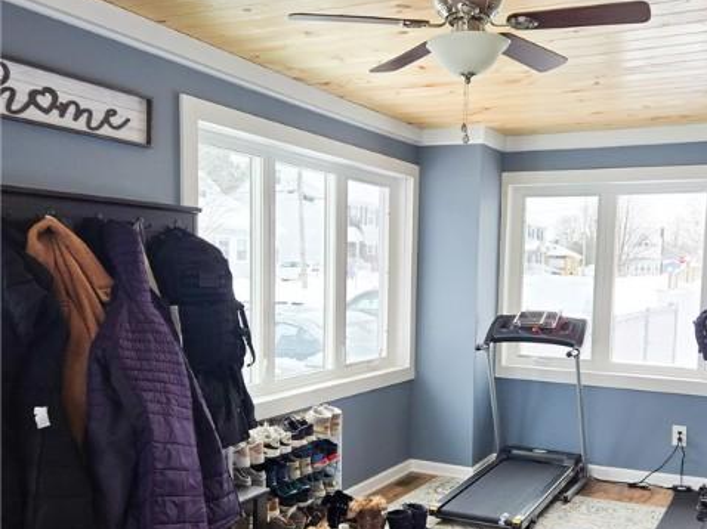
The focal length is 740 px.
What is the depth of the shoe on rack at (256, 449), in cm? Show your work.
Edge pixels: (257, 427), (256, 466)
True size ≈ 17.5 cm
Apparent size = √((257 - 256)² + (466 - 427)²) = 39 px
Distance = focal length × true size / apparent size = 740 × 17.5 / 39 = 332.1 cm
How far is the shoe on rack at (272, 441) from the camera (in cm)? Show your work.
Edge pixels: (267, 422), (272, 457)
True size ≈ 16.4 cm
Apparent size = √((272 - 267)² + (457 - 422)²) = 35 px
Distance = focal length × true size / apparent size = 740 × 16.4 / 35 = 346.7 cm
